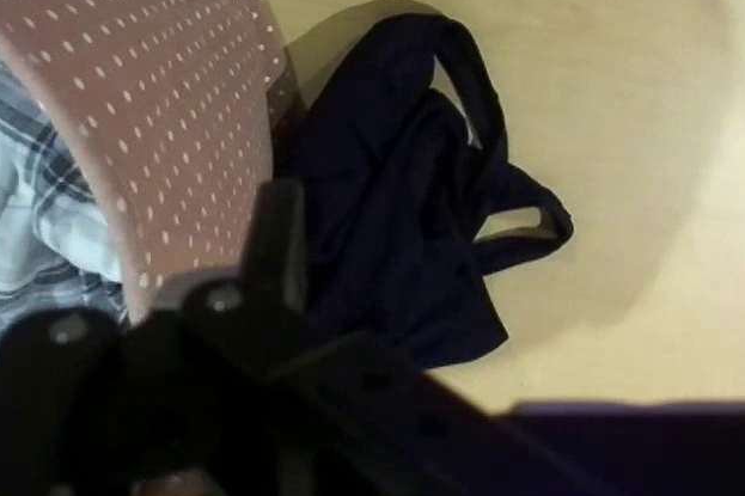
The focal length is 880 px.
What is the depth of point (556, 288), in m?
0.768
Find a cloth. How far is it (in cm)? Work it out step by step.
Position in the image: (409, 185)
Opposite edges: (334, 73), (486, 352)
Apparent span = √((486 - 334)² + (352 - 73)²) = 318 px
Real span ≈ 25.3 cm
Depth = focal length · real span / apparent span = 880 · 25.3 / 318 = 70.0 cm
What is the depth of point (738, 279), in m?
0.759
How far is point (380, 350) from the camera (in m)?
0.097
